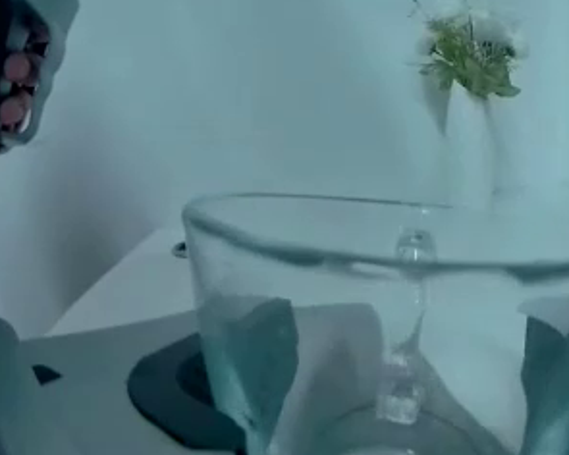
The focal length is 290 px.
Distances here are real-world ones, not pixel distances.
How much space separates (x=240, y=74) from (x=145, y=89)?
149 mm

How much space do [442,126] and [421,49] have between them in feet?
0.472

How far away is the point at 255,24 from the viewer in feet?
1.275

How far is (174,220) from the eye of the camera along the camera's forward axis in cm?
49.5

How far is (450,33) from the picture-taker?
10.31 inches

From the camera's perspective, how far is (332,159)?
0.452 metres

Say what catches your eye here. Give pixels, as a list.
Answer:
- cup (409,409)

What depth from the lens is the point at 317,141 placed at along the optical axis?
44.4cm

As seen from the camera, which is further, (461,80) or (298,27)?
(298,27)

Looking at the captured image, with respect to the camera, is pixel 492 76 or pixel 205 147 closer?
pixel 492 76

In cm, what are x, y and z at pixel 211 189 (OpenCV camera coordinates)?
(-11.4, -5.5, 47.6)

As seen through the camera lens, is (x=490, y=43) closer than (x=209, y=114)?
Yes

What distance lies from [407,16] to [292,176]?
32.9cm

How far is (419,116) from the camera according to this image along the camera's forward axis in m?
0.417

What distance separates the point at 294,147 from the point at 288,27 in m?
0.185

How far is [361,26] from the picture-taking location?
1.234ft

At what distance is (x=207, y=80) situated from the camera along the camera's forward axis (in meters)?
0.421

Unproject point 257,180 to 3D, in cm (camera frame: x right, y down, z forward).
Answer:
(-4.3, -7.1, 46.8)
